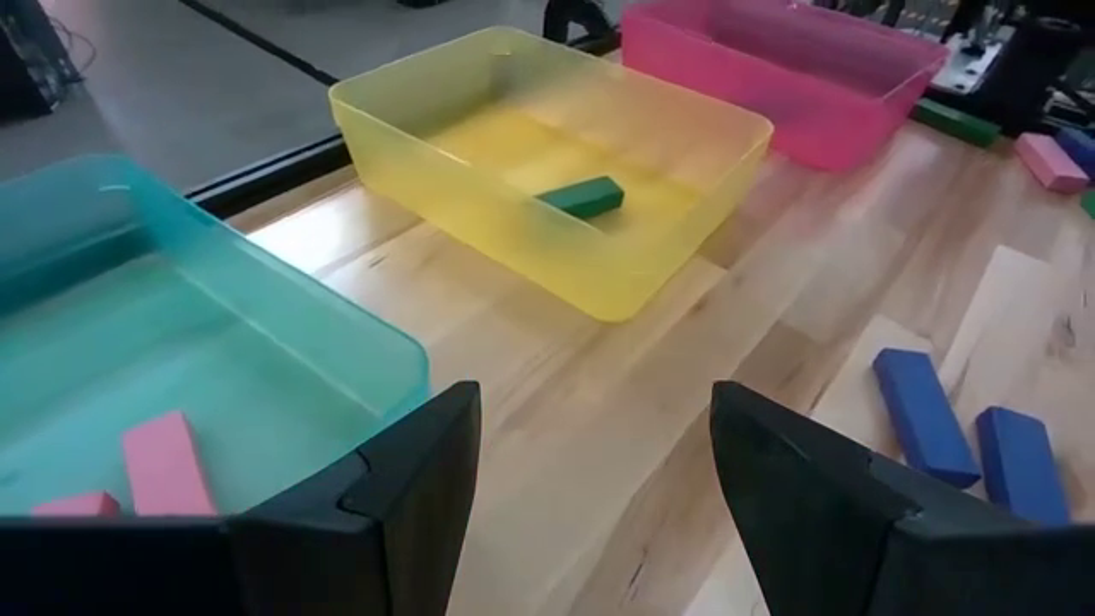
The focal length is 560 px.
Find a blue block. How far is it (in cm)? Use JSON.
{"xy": [917, 404], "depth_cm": 27.7}
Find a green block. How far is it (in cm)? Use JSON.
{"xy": [587, 197], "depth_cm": 38.6}
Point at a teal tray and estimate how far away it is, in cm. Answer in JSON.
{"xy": [161, 319], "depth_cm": 31.0}
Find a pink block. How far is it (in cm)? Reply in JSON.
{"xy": [168, 488], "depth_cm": 22.4}
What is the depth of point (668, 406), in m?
0.290
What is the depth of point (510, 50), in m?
0.471
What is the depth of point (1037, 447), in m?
0.263
